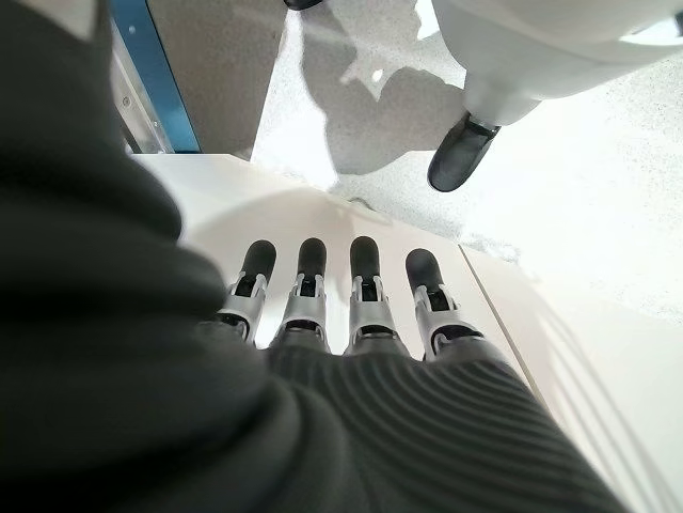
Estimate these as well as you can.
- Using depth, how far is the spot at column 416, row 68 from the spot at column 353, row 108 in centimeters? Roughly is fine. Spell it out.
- Ten centimetres.
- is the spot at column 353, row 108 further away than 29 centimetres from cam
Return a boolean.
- True
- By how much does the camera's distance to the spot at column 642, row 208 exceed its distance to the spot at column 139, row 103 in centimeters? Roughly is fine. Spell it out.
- Twelve centimetres.
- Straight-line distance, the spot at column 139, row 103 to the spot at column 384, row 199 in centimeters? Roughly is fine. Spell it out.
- Thirty-eight centimetres.
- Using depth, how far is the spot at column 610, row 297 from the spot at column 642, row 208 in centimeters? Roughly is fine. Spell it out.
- Fourteen centimetres.
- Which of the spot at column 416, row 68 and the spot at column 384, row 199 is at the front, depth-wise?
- The spot at column 416, row 68.
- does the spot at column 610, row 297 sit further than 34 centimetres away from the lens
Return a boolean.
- True
